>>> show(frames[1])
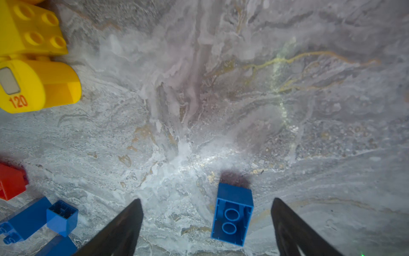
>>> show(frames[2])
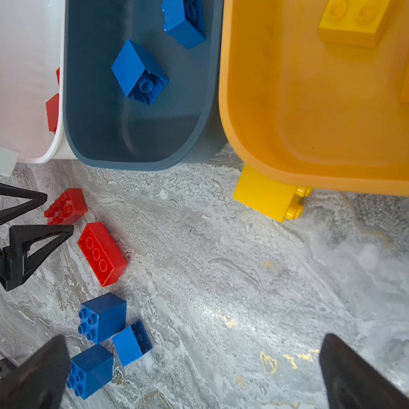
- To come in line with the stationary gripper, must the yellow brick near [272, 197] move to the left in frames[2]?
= yep
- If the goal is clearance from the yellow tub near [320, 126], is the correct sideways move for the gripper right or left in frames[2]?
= left
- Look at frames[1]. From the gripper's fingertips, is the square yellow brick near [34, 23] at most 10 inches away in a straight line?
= yep
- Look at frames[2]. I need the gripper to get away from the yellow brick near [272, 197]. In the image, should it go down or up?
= down
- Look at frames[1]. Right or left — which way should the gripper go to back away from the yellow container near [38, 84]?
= right
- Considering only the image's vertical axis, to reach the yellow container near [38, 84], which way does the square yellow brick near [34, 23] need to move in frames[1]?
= down
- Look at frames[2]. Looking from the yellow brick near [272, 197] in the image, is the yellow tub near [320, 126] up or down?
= up
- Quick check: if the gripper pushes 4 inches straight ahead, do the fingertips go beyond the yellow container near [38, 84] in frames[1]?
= yep
